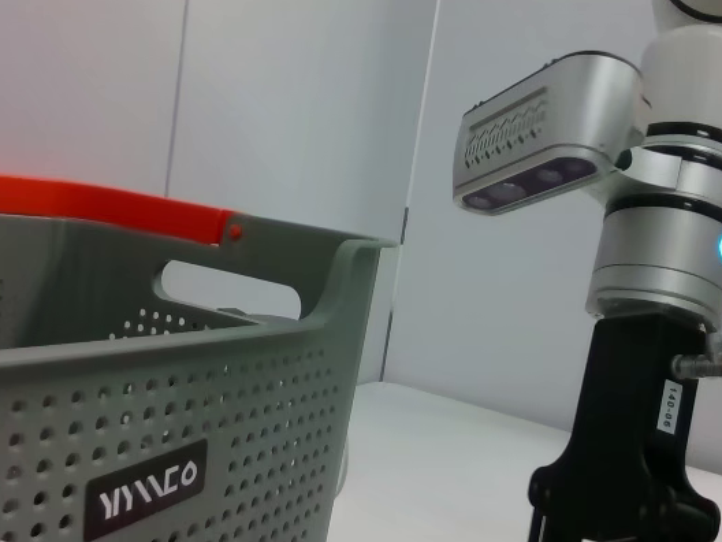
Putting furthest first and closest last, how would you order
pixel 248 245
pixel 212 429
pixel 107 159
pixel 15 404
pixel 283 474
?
1. pixel 107 159
2. pixel 248 245
3. pixel 283 474
4. pixel 212 429
5. pixel 15 404

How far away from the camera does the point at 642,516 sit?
1.052 ft

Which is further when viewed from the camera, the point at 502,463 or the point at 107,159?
the point at 502,463

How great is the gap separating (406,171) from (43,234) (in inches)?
19.93

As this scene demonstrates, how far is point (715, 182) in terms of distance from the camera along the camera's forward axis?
0.344 meters

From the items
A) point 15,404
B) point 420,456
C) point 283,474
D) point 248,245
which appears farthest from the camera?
point 420,456

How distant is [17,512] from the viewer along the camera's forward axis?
0.249 meters

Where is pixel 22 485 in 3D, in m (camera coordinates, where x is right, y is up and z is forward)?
(-0.101, -0.064, 0.250)

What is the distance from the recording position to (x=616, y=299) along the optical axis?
347 mm

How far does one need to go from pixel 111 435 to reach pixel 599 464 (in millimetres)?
192

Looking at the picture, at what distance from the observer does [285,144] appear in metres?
0.749

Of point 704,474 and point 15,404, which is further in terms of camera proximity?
point 704,474

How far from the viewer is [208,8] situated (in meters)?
0.635

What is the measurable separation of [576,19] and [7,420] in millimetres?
780

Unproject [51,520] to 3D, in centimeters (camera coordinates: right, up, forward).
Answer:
(-9.6, -7.8, 26.0)

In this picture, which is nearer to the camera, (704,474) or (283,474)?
(283,474)

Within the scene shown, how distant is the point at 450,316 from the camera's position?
0.956m

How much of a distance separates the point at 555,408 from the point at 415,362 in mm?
170

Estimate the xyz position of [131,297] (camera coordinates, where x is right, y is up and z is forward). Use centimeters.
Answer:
(-14.7, -1.7, 53.6)

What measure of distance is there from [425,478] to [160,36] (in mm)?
390

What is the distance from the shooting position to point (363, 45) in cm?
82.6

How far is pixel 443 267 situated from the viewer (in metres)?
0.957

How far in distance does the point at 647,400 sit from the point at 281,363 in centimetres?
15.0
